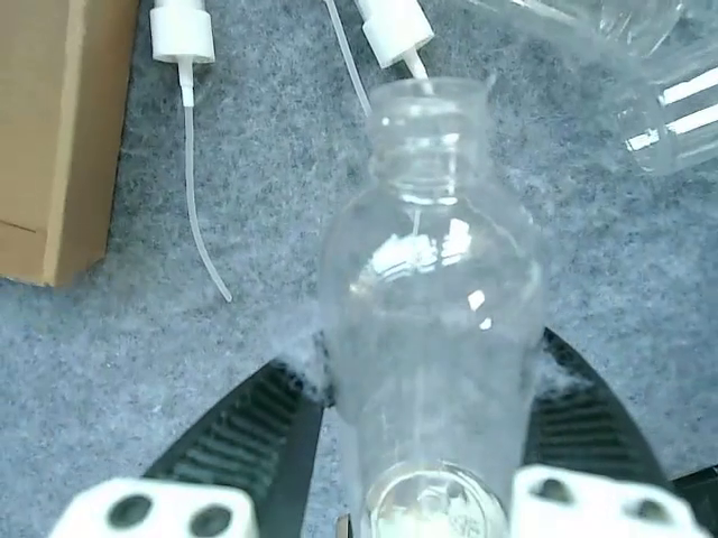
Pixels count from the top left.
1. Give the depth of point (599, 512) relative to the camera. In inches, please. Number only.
2.8
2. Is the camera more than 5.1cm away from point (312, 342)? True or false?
true
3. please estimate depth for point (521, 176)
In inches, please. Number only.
8.3
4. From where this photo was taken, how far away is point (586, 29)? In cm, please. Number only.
19.2
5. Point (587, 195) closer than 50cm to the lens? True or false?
true
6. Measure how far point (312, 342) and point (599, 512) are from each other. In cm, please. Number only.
6.9
